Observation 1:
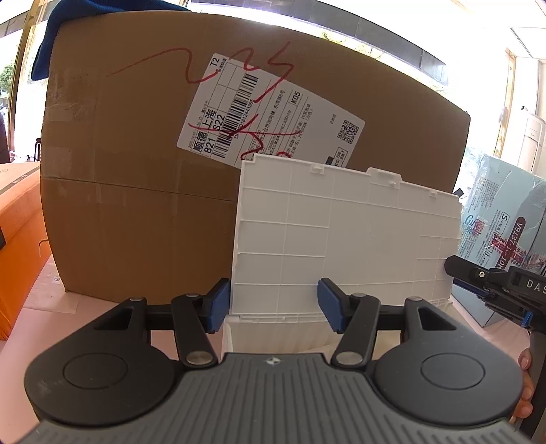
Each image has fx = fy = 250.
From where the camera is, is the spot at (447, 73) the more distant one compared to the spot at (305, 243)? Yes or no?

yes

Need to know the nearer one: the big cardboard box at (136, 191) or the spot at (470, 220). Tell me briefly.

the big cardboard box at (136, 191)

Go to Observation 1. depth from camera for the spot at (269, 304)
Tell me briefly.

0.162 m, roughly.

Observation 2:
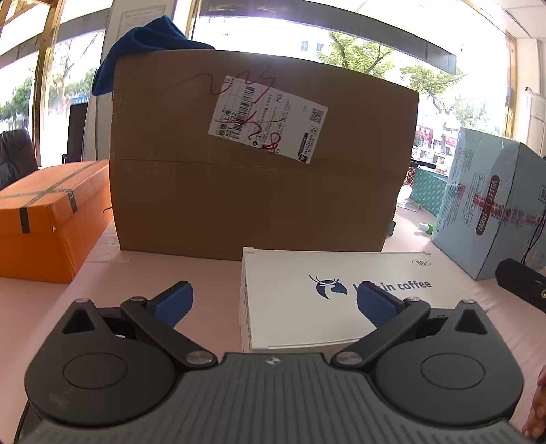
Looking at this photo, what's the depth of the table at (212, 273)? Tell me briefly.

I'd estimate 0.344 m.

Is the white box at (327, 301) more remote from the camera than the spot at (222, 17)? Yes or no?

no

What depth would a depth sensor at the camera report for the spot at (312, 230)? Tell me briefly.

It's roughly 0.359 m from the lens.

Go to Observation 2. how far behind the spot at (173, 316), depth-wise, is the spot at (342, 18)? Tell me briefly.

The gap is 2.559 m.

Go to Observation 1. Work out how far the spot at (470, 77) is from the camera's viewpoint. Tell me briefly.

It's 2.441 m away.

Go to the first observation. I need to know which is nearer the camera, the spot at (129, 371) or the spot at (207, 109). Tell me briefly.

The spot at (129, 371), by the look of it.

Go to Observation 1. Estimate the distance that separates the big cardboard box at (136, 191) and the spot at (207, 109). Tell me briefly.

0.087 m or so.

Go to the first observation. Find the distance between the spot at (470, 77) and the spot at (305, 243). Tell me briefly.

Just about 4.242 m.

